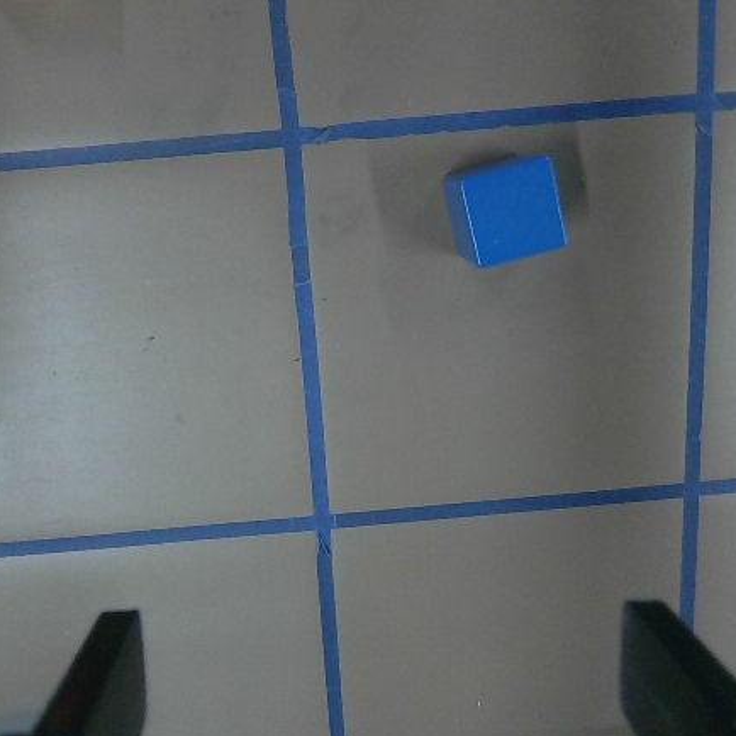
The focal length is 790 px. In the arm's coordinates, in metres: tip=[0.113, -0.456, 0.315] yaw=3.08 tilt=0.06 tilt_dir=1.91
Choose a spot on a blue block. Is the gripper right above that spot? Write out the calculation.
Blue block: at (502, 204)
Going straight down, the gripper lands at: (327, 347)
Error right in the image ≈ 0.090 m
Error up in the image ≈ 0.083 m
Image right, in the arm's axes = (cos(yaw), sin(yaw)) = (cos(3.08), sin(3.08)) = (-0.998, 0.062)
Image up, in the arm's axes = (-sin(yaw), cos(yaw)) = (-0.062, -0.998)
Move = error right * image right + error up * image up = 0.090 * (-0.998, 0.062) + 0.083 * (-0.062, -0.998) = (-0.095, -0.077) m
Goal = tip + move = (0.113, -0.456) + (-0.095, -0.077) = (0.018, -0.533) m
Length of the move = sqrt((-0.095)^2 + (-0.077)^2) = 0.122 m
Lined up (within 0.02 m)? 0.122 >= 0.02, so no
